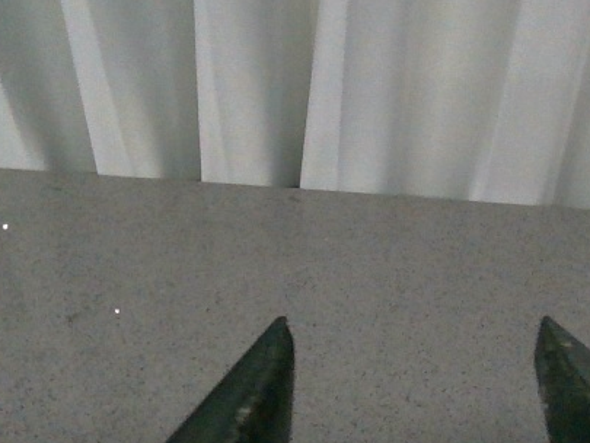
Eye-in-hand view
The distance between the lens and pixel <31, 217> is 66.2 cm.
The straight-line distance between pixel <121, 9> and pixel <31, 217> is 24.5 cm.
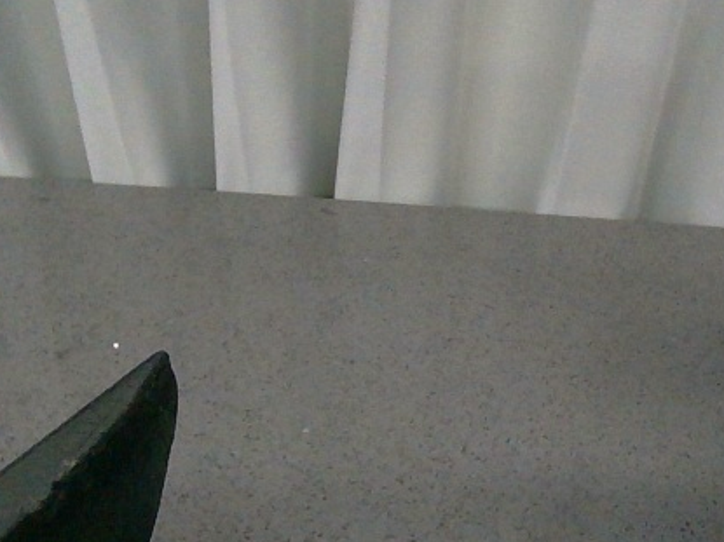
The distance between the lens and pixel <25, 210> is 68.2 cm.
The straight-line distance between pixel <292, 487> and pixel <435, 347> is 15.5 cm.
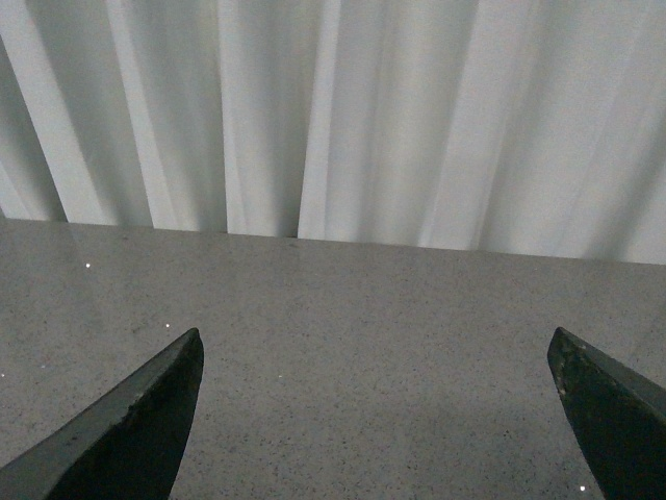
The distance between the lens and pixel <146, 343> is 47.8 cm.
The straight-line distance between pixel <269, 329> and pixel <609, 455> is 44.5 cm.
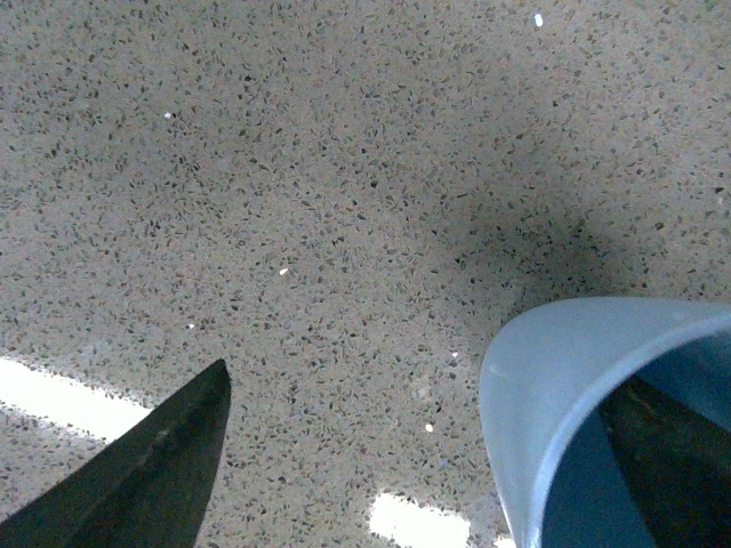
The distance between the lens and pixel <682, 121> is 17.2 cm.
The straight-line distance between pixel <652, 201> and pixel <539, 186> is 4.3 cm.
